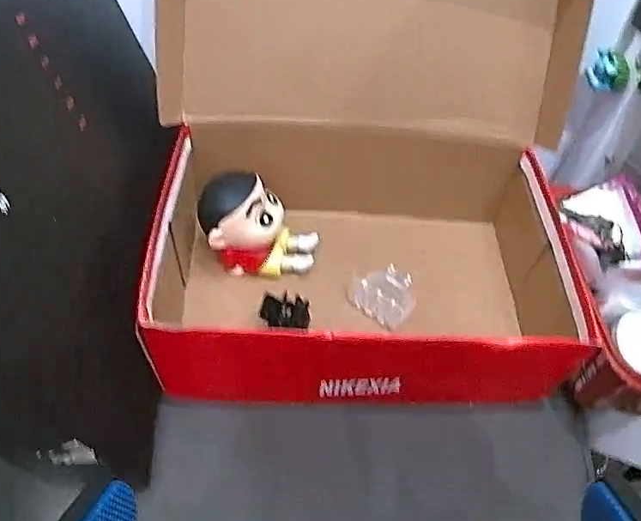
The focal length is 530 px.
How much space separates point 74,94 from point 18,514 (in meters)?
0.279

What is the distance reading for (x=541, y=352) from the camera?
337 millimetres

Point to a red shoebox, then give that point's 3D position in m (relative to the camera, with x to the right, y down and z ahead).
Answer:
(366, 366), at (0.031, 0.071, 0.348)

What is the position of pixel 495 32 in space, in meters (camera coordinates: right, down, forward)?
(0.144, -0.199, 0.404)

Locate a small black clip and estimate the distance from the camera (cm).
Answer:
(285, 311), 39.9 cm

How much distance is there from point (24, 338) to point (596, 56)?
1.721 ft

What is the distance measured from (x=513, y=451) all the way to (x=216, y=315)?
0.886 feet

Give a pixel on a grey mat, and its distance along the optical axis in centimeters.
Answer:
[358,510], 33.6 centimeters

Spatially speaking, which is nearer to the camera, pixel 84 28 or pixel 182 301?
pixel 84 28

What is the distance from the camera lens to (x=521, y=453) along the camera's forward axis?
1.234 feet

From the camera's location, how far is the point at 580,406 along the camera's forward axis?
414mm

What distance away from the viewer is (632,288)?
1.117 feet

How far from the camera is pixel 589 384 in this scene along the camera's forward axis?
37.8 cm

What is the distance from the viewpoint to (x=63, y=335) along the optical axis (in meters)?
0.273

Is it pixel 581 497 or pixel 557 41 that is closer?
pixel 581 497

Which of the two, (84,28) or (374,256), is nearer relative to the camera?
(84,28)

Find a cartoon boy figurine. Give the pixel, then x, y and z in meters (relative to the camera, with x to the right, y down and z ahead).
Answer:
(250, 226), at (-0.056, -0.028, 0.424)

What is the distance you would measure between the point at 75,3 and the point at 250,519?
399mm

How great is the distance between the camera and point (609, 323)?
358mm

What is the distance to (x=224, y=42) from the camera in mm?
406

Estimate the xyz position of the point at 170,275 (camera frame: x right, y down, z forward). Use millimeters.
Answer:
(-117, 10, 401)
